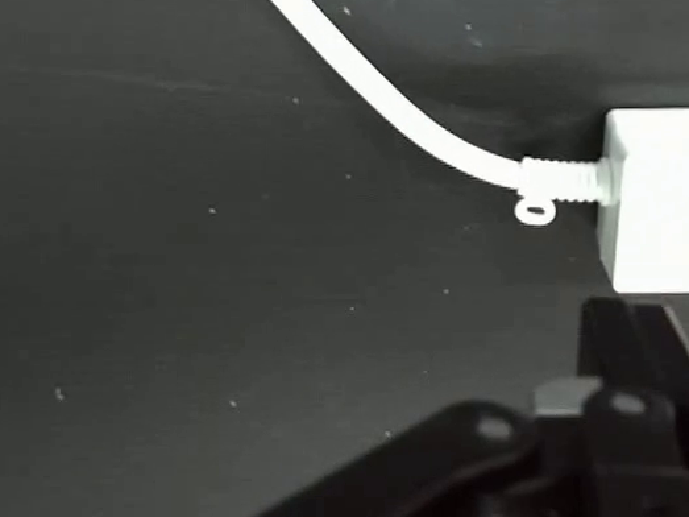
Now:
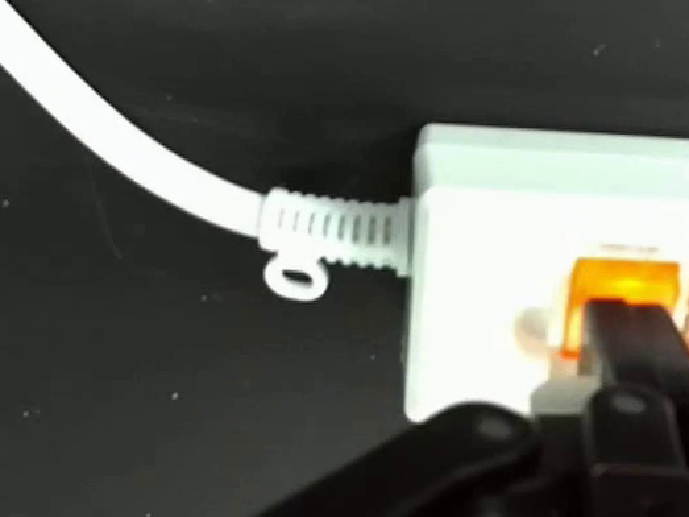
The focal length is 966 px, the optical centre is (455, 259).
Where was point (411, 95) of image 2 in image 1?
[602, 93]
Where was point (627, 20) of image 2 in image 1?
out of view
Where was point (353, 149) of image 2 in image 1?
[566, 128]
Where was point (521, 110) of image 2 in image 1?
[670, 97]
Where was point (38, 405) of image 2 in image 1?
[361, 303]
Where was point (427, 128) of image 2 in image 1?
[611, 113]
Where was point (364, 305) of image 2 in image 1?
[569, 226]
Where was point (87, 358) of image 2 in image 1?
[393, 271]
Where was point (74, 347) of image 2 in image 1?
[385, 265]
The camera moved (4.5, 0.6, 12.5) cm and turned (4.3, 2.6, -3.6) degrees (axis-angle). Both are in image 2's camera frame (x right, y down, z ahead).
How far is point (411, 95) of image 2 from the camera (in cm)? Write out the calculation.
Same point in image 1: (602, 93)
Lens distortion: small
Corrected for the turn = (602, 93) rotated by (-4.3, -2.6, 3.6) degrees = (564, 176)
Parallax in x = 564 - 411 = 153 px
Pixels from centre = 564 - 455 = 109 px
Depth = (focal length · move right - pixels from centre · move ahead) / parallax = (966 · 4.5 - 109 · 12.5) / 153 = (4347 - 1362.5) / 153 = 2984.5 / 153 = 19.5 cm
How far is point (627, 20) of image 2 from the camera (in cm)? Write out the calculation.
Same point in image 1: out of view, so can't triangulate
Depth by eye ≈ 19.3 cm
